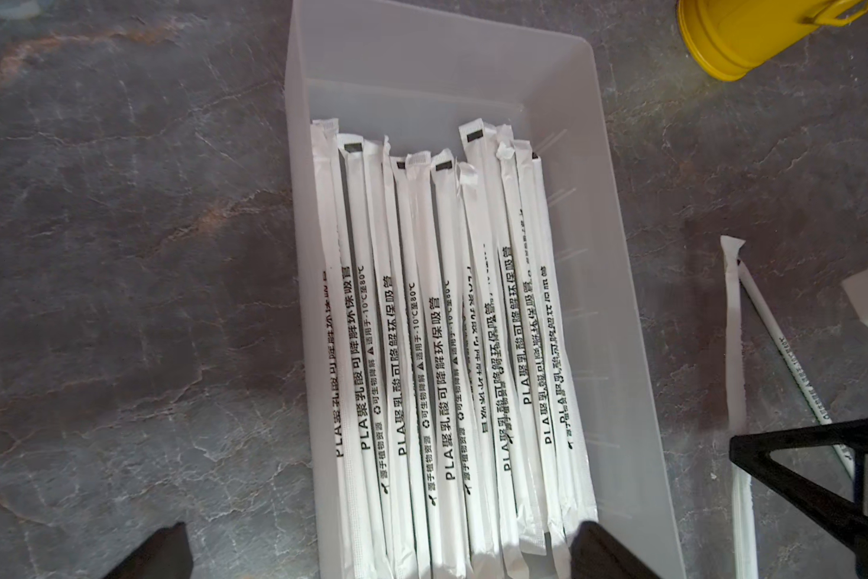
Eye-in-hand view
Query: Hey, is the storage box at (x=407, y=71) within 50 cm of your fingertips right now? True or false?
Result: true
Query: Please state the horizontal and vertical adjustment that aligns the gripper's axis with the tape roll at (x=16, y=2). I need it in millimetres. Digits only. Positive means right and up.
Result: (-174, 129)
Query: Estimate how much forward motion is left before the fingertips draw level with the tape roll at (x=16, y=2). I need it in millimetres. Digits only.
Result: 173
